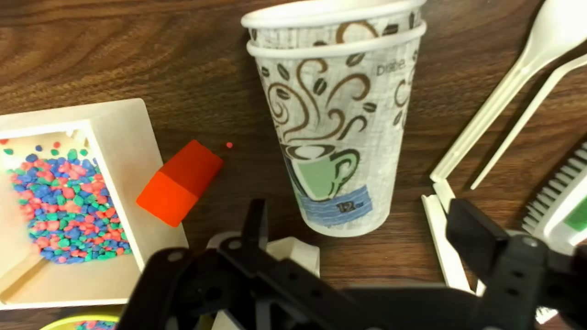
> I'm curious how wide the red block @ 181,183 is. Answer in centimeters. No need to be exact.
That'd be about 3 cm.
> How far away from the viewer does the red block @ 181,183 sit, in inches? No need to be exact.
Around 8 in.
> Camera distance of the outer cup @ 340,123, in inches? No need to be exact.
Looks like 6 in.
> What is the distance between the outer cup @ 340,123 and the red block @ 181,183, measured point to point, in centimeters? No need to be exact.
Around 10 cm, point to point.
